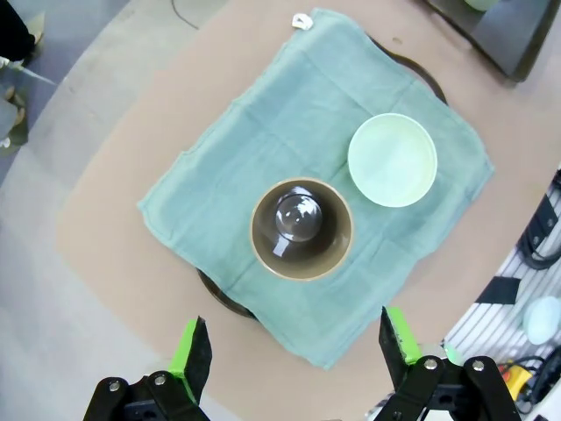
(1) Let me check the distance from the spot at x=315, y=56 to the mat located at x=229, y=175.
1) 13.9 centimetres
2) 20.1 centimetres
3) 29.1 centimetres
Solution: 2
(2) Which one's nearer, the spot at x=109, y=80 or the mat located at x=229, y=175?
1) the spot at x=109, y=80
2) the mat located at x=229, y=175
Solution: 2
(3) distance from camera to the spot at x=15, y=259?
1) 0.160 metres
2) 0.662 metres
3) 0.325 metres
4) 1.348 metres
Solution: 4
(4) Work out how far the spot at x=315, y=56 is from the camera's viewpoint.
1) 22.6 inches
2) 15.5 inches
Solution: 2
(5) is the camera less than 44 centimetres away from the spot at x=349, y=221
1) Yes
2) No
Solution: 1
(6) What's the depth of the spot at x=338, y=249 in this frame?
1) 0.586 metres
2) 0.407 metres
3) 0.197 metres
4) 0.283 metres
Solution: 4
